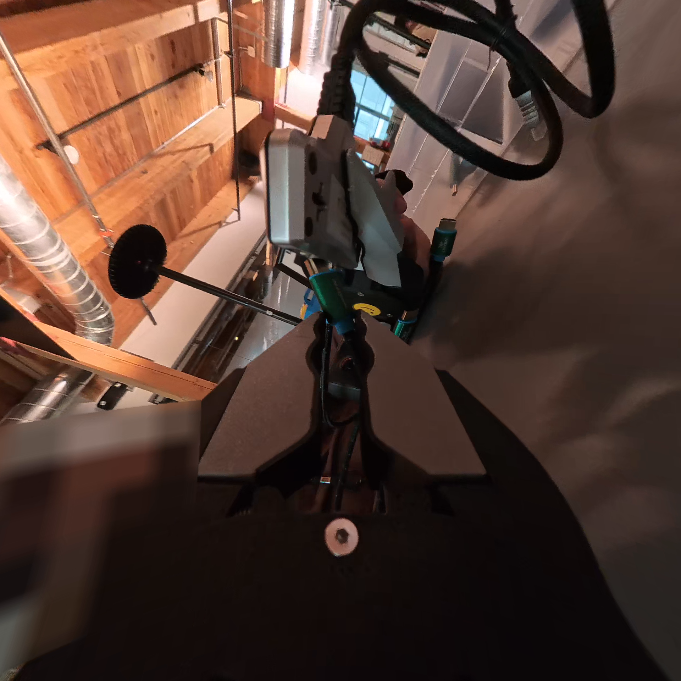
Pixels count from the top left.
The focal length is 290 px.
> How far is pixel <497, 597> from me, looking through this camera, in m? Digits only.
0.04
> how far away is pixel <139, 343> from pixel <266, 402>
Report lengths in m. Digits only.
4.28
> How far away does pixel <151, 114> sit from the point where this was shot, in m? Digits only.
3.13
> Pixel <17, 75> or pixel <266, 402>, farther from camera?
pixel <17, 75>
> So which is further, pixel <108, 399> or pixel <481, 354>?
pixel <108, 399>
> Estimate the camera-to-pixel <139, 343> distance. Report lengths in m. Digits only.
3.57
